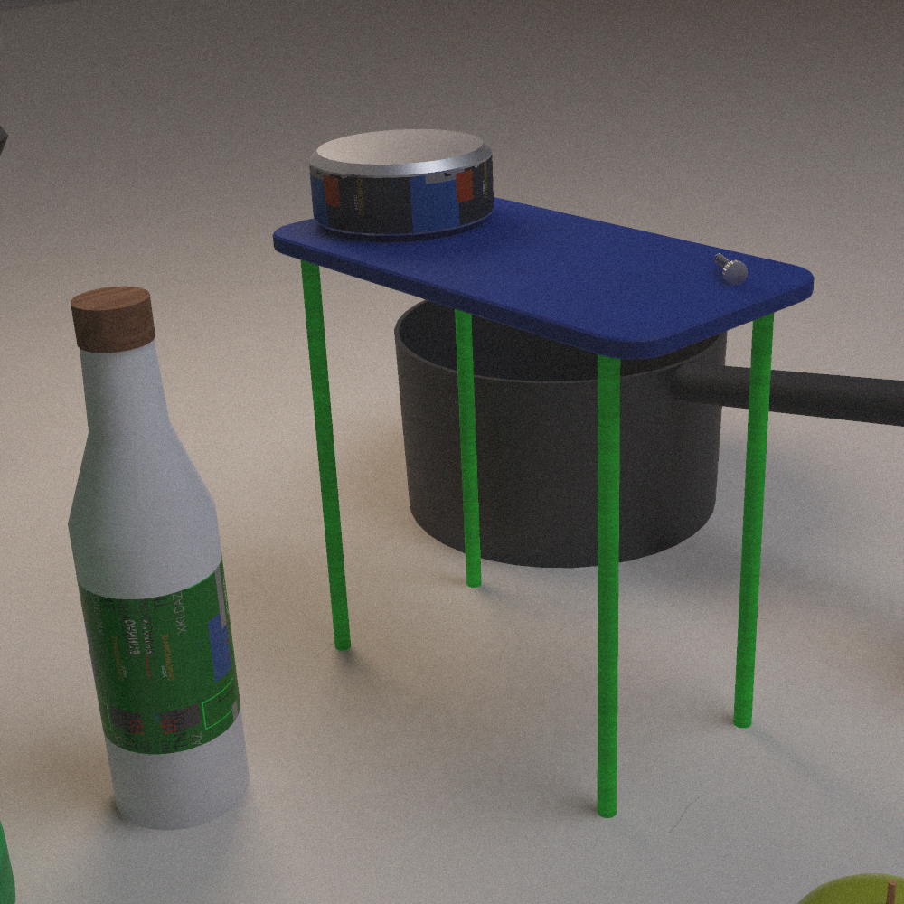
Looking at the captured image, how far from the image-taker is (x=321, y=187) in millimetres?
631

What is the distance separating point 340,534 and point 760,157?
47.06 inches

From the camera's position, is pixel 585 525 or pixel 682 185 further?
pixel 682 185

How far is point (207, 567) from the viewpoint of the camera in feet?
1.87

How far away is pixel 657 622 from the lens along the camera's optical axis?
0.74m

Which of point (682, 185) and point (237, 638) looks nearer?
point (237, 638)

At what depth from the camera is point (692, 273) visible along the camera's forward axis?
0.56m

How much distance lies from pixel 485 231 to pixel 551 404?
149 millimetres

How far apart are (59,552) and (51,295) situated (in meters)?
0.55

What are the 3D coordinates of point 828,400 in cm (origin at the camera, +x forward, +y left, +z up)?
(68.9, -18.6, 2.6)

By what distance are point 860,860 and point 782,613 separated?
195 millimetres

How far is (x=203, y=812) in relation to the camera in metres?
0.60

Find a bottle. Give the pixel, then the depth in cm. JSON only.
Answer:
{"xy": [151, 583], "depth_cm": 55.4}

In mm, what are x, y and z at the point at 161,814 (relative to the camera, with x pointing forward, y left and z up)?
(600, 125, -156)

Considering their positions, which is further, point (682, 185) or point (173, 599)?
point (682, 185)

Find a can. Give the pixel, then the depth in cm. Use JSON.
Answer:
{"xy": [401, 184], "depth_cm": 61.1}

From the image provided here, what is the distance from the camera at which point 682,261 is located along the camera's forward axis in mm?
579

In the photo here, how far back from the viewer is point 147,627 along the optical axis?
56.2cm

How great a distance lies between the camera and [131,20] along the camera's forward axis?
11.061 feet
